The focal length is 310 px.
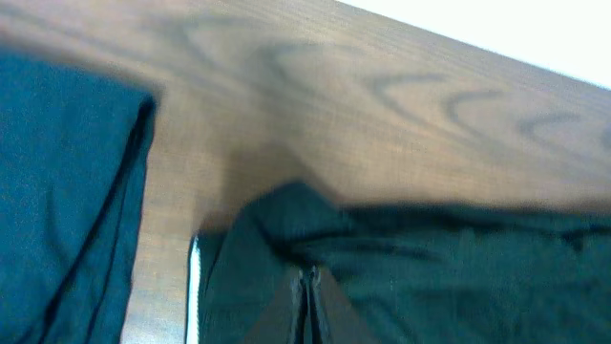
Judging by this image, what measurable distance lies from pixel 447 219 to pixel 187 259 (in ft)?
0.777

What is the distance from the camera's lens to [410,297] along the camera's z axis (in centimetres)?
26.9

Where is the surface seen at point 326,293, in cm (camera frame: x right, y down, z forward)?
(0.4, 2.9, 7.3)

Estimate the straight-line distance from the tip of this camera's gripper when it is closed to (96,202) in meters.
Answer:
0.161

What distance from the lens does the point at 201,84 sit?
0.268 m

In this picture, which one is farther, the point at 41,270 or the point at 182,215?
the point at 182,215

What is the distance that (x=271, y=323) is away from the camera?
6.0 centimetres

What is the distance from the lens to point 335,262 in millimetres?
255

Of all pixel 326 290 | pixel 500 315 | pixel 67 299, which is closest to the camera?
pixel 326 290

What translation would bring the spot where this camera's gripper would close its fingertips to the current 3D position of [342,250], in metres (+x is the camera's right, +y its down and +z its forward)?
(0.029, 0.032, 0.164)

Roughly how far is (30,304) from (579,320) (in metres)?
0.452

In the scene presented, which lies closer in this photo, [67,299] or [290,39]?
[67,299]

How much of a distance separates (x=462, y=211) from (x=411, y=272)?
8.8cm

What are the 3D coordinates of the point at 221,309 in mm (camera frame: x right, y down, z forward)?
(-62, 97, 220)

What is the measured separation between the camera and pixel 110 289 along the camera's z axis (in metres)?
0.202

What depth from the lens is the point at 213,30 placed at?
0.286 meters

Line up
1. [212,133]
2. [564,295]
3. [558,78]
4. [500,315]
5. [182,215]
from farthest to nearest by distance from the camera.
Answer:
[558,78], [564,295], [500,315], [212,133], [182,215]

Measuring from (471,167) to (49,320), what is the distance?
0.371 meters

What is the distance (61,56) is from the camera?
0.241m

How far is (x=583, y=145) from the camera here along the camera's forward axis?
1.282 ft

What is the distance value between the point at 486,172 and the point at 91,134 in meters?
0.360

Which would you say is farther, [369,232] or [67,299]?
[369,232]

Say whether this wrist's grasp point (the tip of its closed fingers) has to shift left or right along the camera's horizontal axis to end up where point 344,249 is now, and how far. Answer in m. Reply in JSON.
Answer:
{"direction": "right", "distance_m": 0.031}

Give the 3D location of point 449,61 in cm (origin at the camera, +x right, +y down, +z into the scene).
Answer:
(16.5, -13.0, 36.2)

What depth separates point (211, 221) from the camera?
0.787 feet

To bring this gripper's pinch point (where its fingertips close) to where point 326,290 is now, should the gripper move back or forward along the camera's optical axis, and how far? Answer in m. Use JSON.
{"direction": "back", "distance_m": 0.021}

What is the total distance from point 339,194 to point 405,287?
0.325ft
